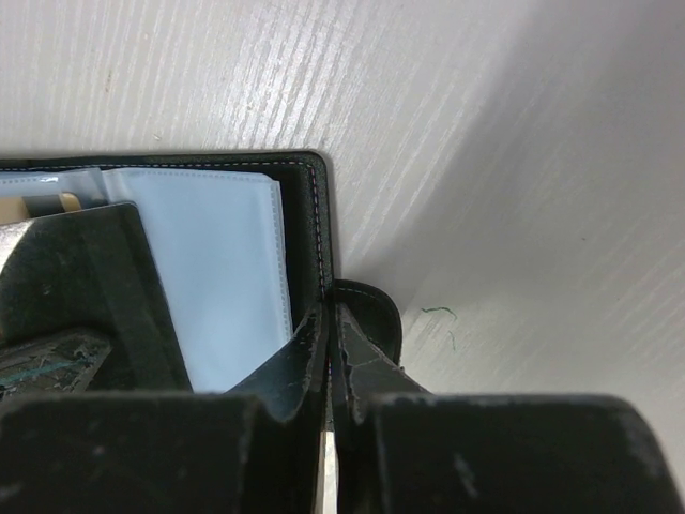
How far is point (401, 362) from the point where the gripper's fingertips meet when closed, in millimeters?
32

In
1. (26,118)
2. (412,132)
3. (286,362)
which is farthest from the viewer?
(26,118)

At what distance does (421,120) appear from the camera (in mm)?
122

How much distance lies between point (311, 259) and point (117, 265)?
0.228 feet

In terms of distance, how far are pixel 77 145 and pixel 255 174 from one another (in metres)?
0.064

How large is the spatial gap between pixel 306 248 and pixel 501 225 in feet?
0.187

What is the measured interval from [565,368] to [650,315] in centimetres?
2.9

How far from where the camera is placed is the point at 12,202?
0.498 ft

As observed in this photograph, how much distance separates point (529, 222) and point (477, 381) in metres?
0.058

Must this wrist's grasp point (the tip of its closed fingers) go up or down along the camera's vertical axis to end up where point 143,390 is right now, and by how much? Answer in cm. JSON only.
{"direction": "down", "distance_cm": 3.4}

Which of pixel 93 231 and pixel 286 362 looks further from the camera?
pixel 93 231

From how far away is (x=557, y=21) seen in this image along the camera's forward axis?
4.15 inches

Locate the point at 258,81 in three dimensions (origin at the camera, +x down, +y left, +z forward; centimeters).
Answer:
(-4.8, 2.3, 12.7)

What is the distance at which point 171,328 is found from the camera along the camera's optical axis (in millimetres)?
168

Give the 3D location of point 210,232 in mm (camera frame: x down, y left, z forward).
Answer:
(-8, 42, 147)

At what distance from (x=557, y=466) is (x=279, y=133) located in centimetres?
11.7

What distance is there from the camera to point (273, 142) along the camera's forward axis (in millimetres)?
134

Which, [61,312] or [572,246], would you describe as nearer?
[572,246]

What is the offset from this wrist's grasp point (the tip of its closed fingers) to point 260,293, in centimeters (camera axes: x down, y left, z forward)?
(-0.5, 2.3, 0.3)

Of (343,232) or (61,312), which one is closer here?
(343,232)

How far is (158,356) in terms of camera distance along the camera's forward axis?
0.172m

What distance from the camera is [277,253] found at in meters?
0.144

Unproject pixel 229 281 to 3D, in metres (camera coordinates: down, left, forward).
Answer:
(0.008, 0.037, 0.153)

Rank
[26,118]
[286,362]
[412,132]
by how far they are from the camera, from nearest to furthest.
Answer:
[286,362]
[412,132]
[26,118]

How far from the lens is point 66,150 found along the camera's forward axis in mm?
151

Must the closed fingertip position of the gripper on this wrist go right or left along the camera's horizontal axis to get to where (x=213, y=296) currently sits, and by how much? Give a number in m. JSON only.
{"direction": "left", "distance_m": 0.040}

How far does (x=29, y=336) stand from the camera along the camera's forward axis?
6.40 inches
